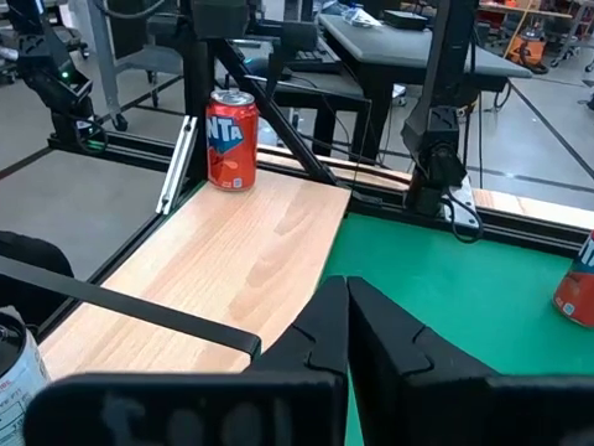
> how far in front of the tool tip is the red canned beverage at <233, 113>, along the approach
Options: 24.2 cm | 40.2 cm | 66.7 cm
40.2 cm
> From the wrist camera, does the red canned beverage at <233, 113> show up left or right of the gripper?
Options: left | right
left
